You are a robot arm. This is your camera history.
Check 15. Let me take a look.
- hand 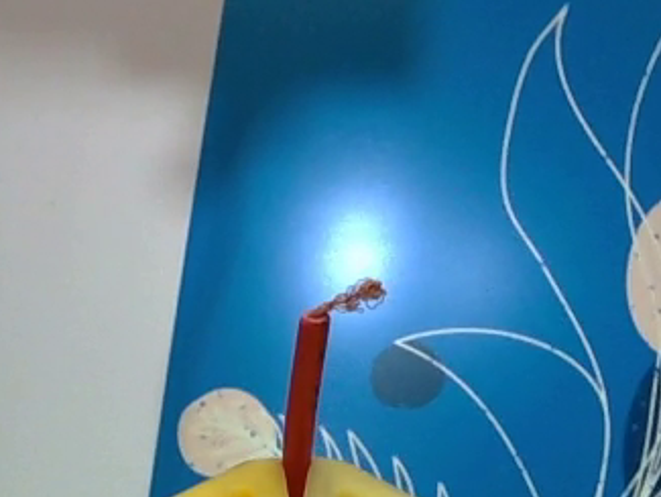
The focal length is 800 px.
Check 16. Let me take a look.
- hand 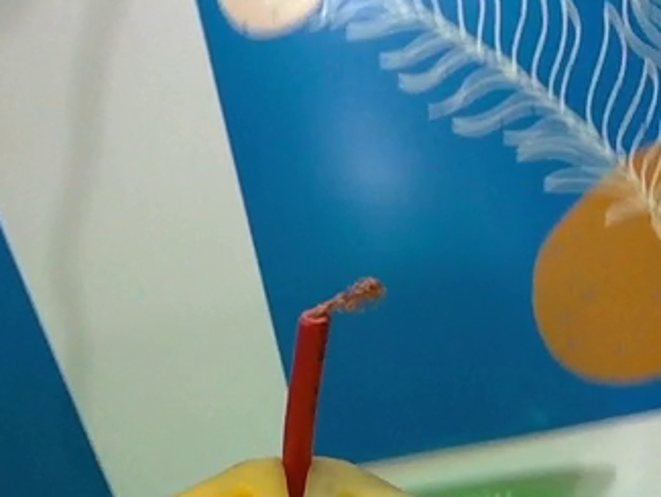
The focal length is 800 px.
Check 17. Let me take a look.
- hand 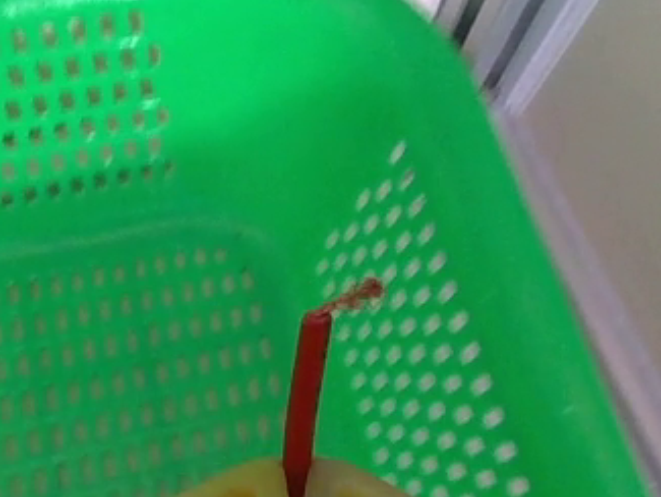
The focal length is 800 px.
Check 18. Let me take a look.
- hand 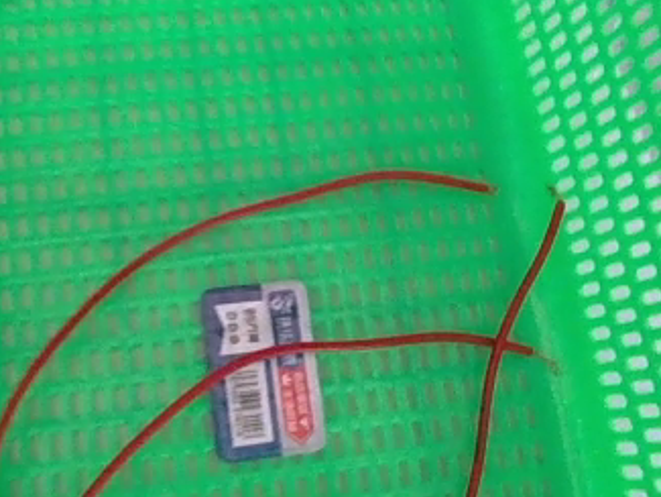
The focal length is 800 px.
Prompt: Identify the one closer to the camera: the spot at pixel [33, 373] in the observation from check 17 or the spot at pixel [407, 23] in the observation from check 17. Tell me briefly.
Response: The spot at pixel [407, 23] in the observation from check 17, by the look of it.

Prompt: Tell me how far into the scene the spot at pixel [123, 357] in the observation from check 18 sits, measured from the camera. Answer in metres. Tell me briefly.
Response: 0.250 m, roughly.

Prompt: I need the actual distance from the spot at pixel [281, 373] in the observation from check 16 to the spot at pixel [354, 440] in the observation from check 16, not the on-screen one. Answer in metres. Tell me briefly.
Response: The distance is about 0.072 m.

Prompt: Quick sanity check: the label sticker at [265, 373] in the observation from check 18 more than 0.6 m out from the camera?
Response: no

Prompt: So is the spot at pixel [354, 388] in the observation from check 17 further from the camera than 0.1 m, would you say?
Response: yes

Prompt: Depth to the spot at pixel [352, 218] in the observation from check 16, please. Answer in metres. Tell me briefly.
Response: It's about 0.417 m away.

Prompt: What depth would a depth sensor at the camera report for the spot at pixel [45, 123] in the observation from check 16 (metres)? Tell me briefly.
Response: I'd estimate 0.373 m.

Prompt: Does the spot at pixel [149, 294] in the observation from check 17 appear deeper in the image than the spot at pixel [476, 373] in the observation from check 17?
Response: yes

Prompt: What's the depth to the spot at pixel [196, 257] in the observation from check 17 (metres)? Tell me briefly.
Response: The spot at pixel [196, 257] in the observation from check 17 sits about 0.255 m away.

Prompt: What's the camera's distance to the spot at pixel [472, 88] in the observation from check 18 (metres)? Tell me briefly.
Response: Somewhere near 0.293 m.

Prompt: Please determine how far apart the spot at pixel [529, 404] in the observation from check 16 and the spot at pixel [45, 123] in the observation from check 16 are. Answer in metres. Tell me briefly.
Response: Just about 0.325 m.

